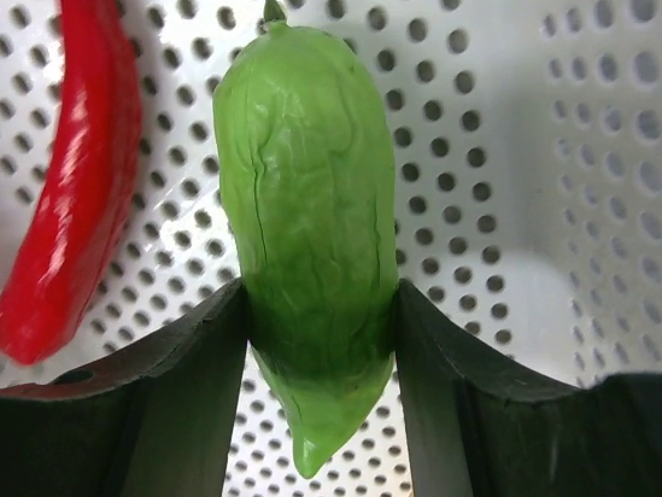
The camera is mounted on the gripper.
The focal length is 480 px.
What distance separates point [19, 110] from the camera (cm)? 15.9cm.
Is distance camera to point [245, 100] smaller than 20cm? yes
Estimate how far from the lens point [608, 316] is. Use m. The depth is 0.135m.
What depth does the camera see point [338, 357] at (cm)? It's 12.9cm away.
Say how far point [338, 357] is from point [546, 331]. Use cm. Best guess: 8.9cm.
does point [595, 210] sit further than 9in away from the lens no
